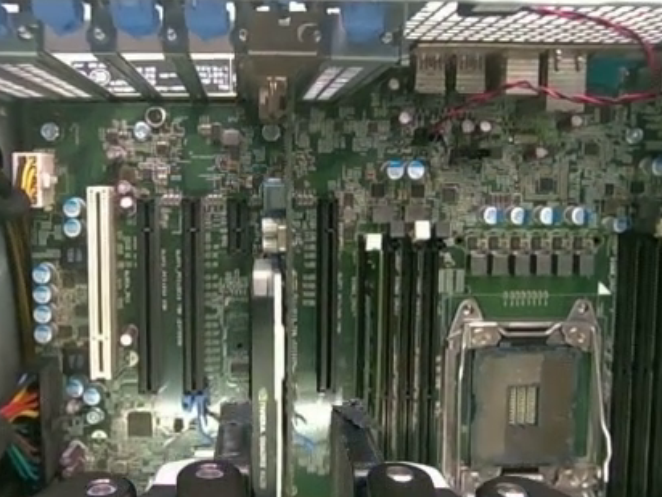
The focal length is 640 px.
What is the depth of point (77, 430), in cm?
29.5
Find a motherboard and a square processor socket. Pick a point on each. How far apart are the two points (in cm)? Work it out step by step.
Motherboard: pixel (410, 251), depth ~ 29.2 cm
Square processor socket: pixel (524, 410), depth ~ 30.1 cm
Difference in the image plane ~ 9.6 cm
Depth difference = 30.1 - 29.2 = 0.9 cm
Distance = sqrt(difference in the image plane**2 + depth difference**2) = sqrt(9.6**2 + 0.9**2) = 9.6 cm
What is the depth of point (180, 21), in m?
0.177
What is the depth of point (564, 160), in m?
0.295
